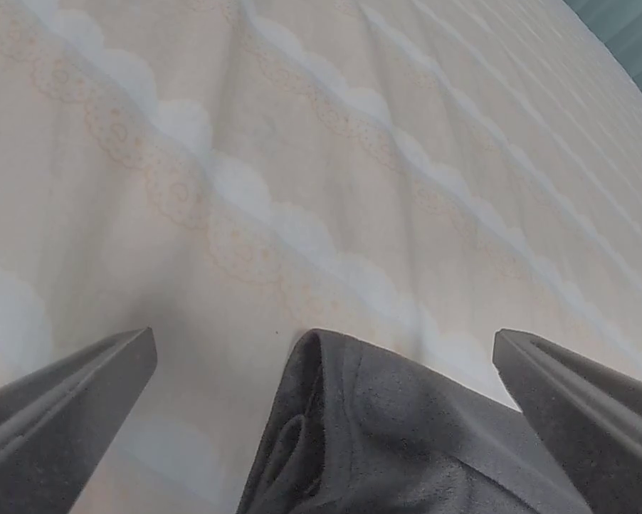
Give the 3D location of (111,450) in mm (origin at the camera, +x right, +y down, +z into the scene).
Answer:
(-50, 50, 82)

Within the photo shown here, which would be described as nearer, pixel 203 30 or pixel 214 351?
pixel 214 351

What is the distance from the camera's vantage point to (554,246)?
21.3 cm

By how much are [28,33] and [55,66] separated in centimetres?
2.0

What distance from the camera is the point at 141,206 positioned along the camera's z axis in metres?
0.101

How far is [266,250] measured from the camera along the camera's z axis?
120 millimetres

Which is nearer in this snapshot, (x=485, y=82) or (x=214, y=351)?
(x=214, y=351)

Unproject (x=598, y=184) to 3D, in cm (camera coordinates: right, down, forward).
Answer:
(26.7, -5.6, 29.9)

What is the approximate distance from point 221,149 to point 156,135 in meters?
0.023

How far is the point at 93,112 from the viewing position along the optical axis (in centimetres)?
10.0

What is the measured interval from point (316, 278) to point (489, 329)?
0.088 m

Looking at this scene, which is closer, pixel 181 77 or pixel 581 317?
pixel 181 77

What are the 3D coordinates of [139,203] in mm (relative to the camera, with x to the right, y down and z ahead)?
(-53, -14, 101)

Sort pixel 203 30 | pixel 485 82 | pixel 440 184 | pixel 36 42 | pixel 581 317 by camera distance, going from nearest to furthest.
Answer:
pixel 36 42 < pixel 203 30 < pixel 440 184 < pixel 581 317 < pixel 485 82

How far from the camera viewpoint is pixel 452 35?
245mm

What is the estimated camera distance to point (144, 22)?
4.63 inches

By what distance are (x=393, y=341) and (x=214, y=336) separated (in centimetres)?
6.3

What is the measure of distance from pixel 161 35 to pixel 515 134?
0.782 feet

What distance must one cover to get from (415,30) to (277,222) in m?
0.188

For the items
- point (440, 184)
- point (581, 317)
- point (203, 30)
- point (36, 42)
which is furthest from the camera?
point (581, 317)

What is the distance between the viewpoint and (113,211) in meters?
0.097

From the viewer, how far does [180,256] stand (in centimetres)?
10.4

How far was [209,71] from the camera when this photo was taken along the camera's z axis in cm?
12.6
